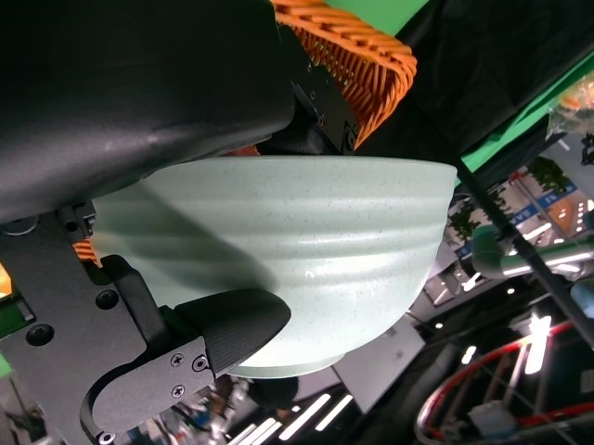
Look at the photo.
Q: Say how far the bowl @ (287,250) is from the surface at (560,45). Tell me briefly.
A: The Euclidean distance from the bowl @ (287,250) to the surface at (560,45) measures 70.6 cm.
Q: Say how far the surface at (302,249) is from the surface at (566,91). Tell me briefly.
A: The Euclidean distance from the surface at (302,249) to the surface at (566,91) measures 76.9 cm.
Q: Say how far the surface at (435,413) is from the surface at (520,410). Tell me briefly.
A: The Euclidean distance from the surface at (435,413) to the surface at (520,410) measures 109.8 cm.
Q: Say how far the surface at (113,272) is from the surface at (277,233). Tell me briefly.
A: The Euclidean distance from the surface at (113,272) to the surface at (277,233) measures 4.3 cm.
Q: Compute the depth of the bowl @ (287,250) in camera coordinates. Tell me briefly.
A: The depth of the bowl @ (287,250) is 10.6 cm.
Q: Is the surface at (520,410) more in the foreground than the surface at (277,233)? (Y/N)
A: N
Q: Check: the surface at (566,91) nearer than 50 cm to camera? (Y/N)
A: N
